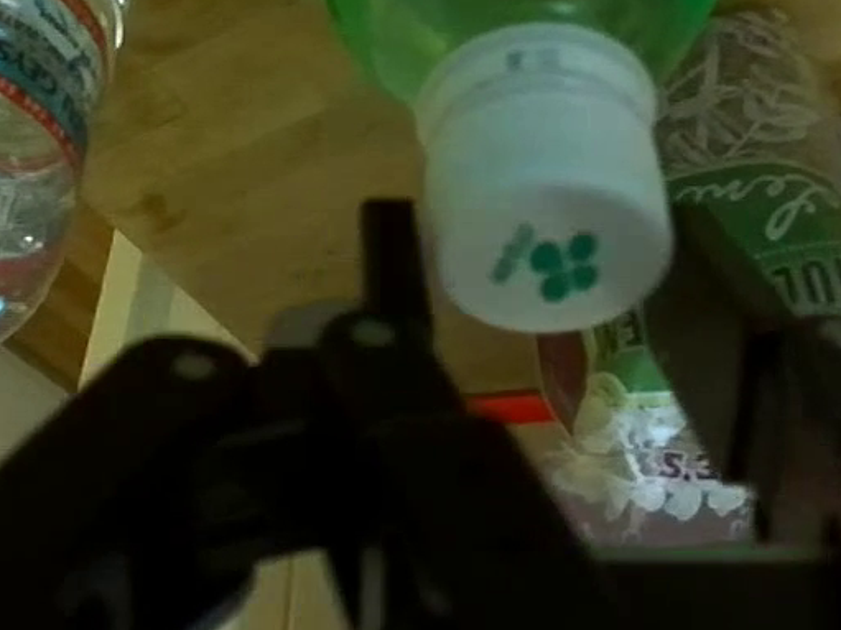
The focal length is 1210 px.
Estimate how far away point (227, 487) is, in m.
0.12
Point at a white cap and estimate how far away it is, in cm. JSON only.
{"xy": [538, 99], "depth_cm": 14.8}
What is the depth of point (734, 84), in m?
0.34
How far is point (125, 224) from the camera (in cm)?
47.0
